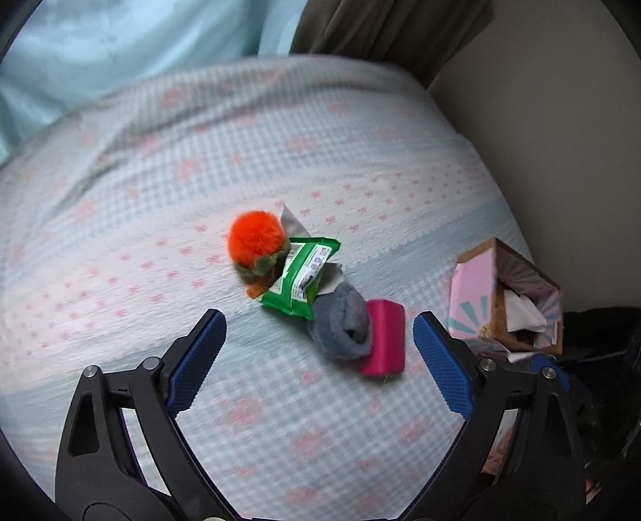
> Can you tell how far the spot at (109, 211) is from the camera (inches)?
11.5
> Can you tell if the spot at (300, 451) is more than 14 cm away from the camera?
Yep.
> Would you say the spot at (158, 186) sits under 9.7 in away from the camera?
Nope.
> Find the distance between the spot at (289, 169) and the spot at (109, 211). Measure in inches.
13.1
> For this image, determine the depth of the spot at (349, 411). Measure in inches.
11.7
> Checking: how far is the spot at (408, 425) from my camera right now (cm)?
30.3
